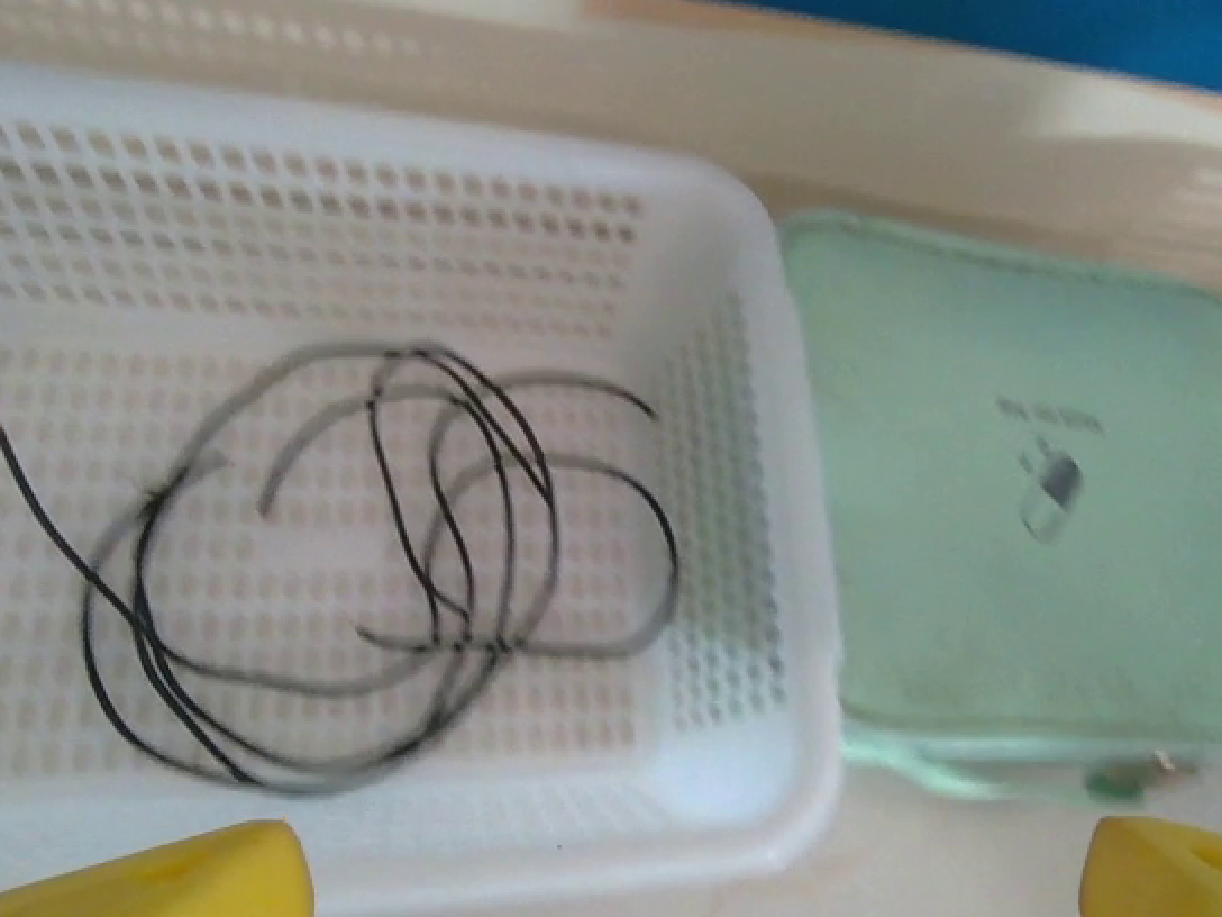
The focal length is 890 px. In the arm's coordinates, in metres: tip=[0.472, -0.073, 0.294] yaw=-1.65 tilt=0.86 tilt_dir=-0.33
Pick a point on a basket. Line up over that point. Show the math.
Basket: at (735, 742)
Spot straight below the gripper: (527, 882)
Error right in the image ≈ 0.076 m
Error up in the image ≈ 0.047 m
Image right, in the arm's axes = (cos(yaw), sin(yaw)) = (cos(-1.65), sin(-1.65)) = (-0.079, -0.997)
Image up, in the arm's axes = (-sin(yaw), cos(yaw)) = (0.997, -0.079)
Move = error right * image right + error up * image up = 0.076 * (-0.079, -0.997) + 0.047 * (0.997, -0.079) = (0.041, -0.079) m
Target = tip + move = (0.472, -0.073) + (0.041, -0.079) = (0.513, -0.152) m
Length of the move = sqrt(0.041^2 + (-0.079)^2) = 0.089 m
Already lined up (within 0.02 m)? 0.089 >= 0.02, so no
